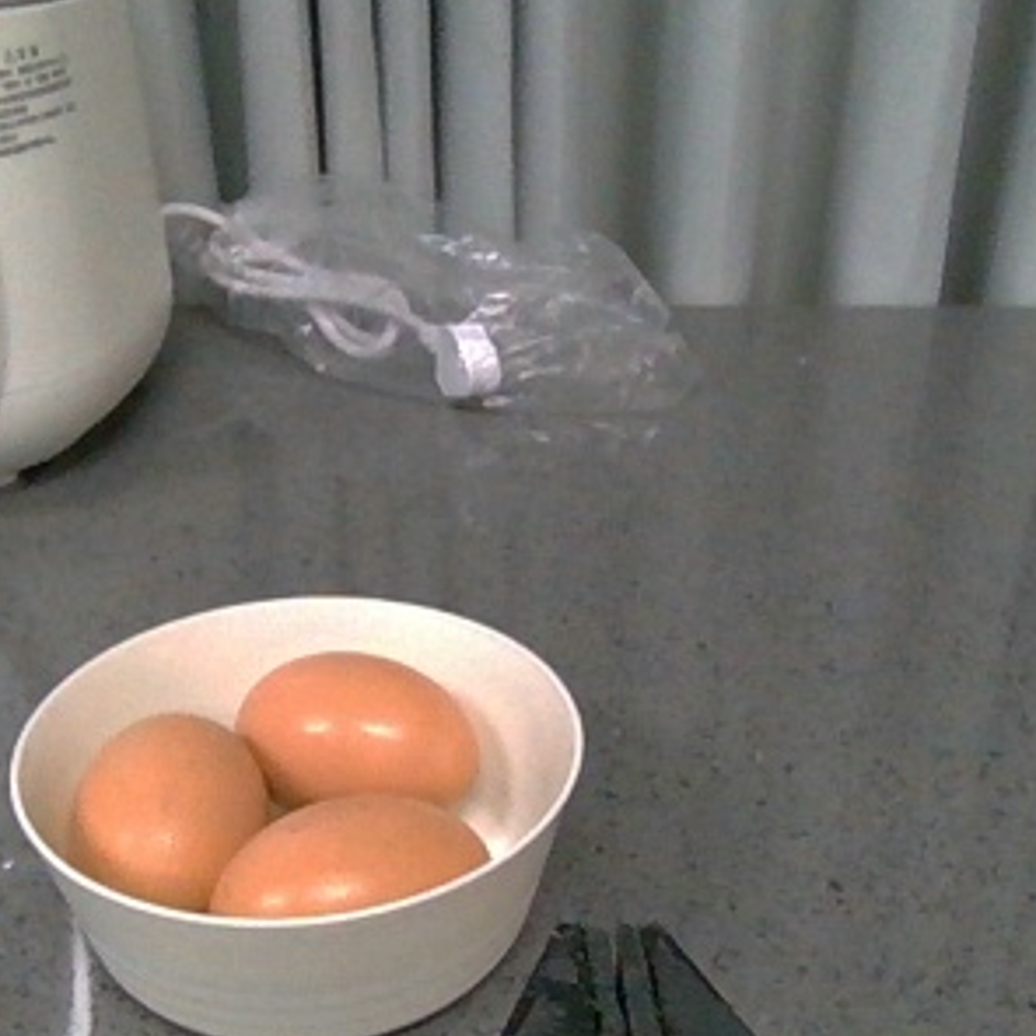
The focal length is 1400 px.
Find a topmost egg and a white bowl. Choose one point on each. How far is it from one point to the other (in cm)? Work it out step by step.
Topmost egg: at (344, 722), depth ≈ 31.1 cm
White bowl: at (330, 981), depth ≈ 25.5 cm
Gap across the image ≈ 4.5 cm
Depth gap = 31.1 - 25.5 = 5.6 cm
Straight-line distance = √(gap across the image² + depth gap²) = √(4.5² + 5.6²) = 7.2 cm
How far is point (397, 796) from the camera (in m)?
0.283
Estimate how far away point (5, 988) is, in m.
0.293
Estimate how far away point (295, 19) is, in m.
0.641
